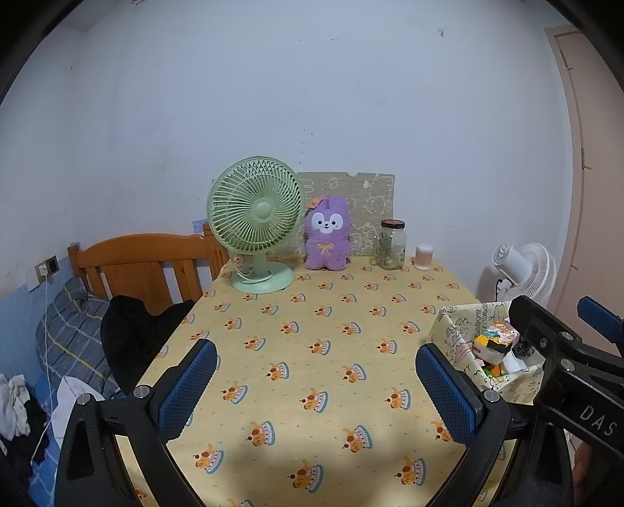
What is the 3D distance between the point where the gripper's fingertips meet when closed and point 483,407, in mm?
94

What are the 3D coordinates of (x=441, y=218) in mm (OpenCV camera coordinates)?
(453, -194, 759)

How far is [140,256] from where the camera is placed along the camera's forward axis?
0.778 meters

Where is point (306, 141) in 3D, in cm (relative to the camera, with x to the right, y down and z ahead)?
(-2.5, -40.8, 66.7)

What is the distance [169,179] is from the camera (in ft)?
2.274

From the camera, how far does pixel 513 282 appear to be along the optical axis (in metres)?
0.666

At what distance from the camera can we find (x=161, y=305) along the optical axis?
2.863 ft

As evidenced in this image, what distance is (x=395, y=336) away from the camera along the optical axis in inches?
16.62

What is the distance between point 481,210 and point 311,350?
81.4 centimetres

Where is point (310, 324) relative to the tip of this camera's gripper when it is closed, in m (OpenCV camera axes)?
(-0.008, 0.067, 0.339)

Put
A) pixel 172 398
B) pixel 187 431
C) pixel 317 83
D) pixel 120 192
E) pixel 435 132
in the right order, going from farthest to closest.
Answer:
1. pixel 120 192
2. pixel 435 132
3. pixel 317 83
4. pixel 187 431
5. pixel 172 398

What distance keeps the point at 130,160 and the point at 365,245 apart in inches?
37.77

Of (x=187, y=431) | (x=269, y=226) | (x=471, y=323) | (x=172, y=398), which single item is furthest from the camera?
(x=269, y=226)

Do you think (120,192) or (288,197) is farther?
(120,192)

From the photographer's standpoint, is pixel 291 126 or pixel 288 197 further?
pixel 291 126

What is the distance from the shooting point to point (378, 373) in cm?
34.2

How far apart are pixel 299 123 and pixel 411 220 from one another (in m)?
0.493

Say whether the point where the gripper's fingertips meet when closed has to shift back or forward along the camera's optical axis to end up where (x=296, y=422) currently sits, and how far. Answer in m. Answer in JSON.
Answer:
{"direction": "forward", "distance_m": 0.136}

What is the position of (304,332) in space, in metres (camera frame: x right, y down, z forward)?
(-0.019, 0.114, 0.447)

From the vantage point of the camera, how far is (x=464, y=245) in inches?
31.28

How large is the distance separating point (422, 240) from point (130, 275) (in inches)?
46.49

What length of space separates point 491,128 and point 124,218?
4.872 ft

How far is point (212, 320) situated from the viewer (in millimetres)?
479

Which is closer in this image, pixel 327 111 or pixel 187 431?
pixel 187 431

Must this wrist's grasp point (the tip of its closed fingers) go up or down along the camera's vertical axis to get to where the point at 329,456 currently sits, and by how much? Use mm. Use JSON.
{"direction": "down", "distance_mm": 178}

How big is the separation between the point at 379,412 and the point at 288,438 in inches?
4.87

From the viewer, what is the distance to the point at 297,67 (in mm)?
554
